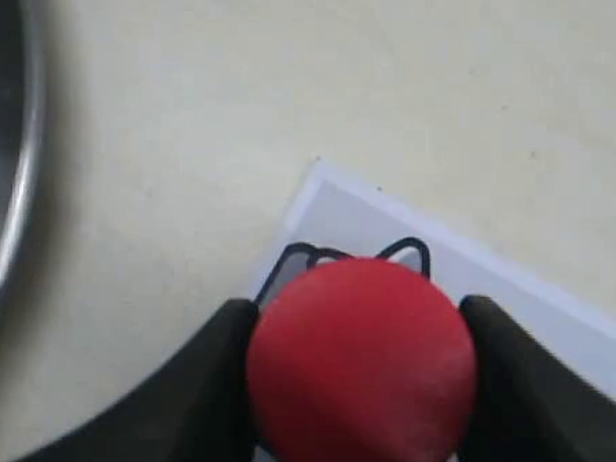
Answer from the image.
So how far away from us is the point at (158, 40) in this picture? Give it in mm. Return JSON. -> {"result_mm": 169}
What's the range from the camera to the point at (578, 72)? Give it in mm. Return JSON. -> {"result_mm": 164}
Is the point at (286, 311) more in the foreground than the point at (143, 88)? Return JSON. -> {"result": true}
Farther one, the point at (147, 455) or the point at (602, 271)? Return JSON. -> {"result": "point at (602, 271)"}
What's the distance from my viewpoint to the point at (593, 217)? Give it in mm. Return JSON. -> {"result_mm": 157}
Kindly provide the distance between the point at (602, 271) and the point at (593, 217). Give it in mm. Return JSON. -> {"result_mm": 13}
